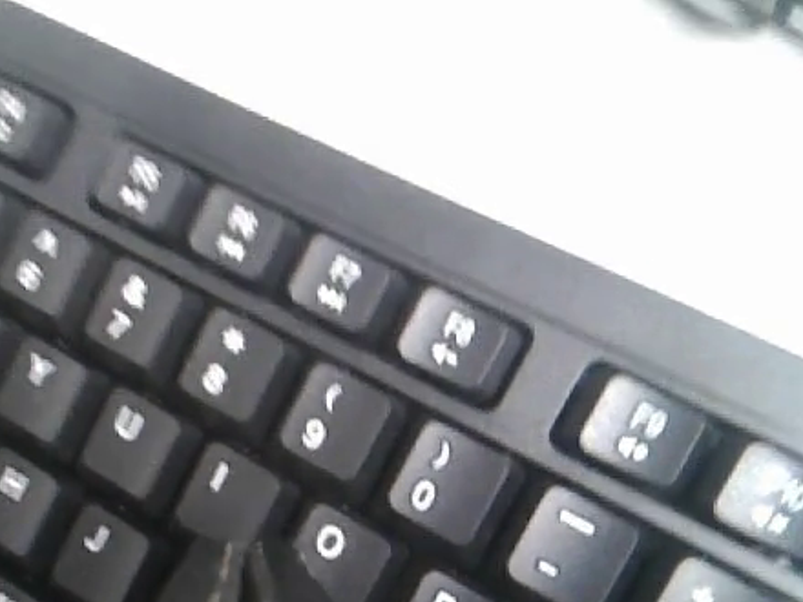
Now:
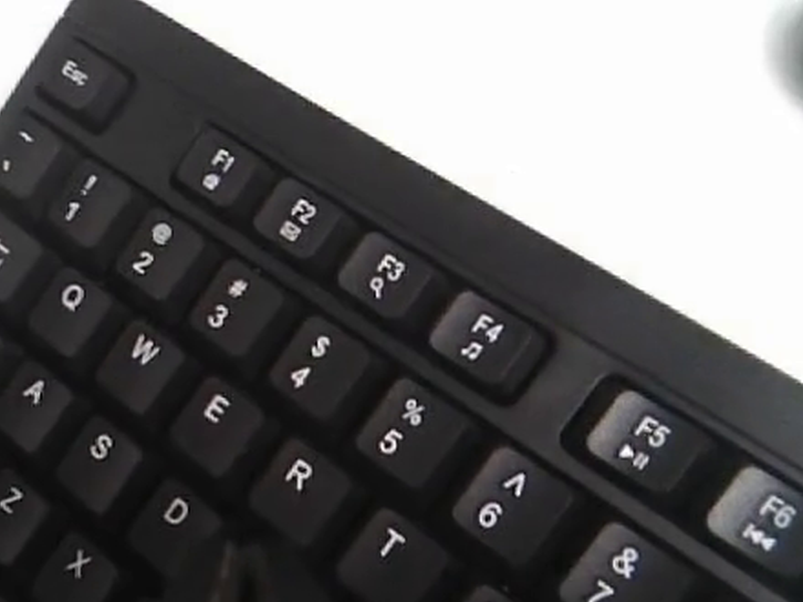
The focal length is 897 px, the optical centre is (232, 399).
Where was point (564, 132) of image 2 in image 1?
out of view
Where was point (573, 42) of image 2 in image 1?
out of view
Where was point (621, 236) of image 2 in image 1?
[161, 33]
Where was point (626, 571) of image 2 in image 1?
[138, 303]
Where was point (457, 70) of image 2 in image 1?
out of view
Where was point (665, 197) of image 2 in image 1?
out of view
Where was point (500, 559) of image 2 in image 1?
[43, 315]
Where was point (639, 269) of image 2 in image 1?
[177, 60]
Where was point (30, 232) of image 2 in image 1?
out of view
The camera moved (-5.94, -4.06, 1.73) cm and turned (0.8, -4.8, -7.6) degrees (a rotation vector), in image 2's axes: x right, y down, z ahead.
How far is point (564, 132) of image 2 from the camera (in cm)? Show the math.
Same point in image 1: out of view, so can't triangulate
Depth by eye ≈ 16.9 cm
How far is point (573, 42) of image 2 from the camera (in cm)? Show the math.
Same point in image 1: out of view, so can't triangulate
Depth by eye ≈ 17.2 cm
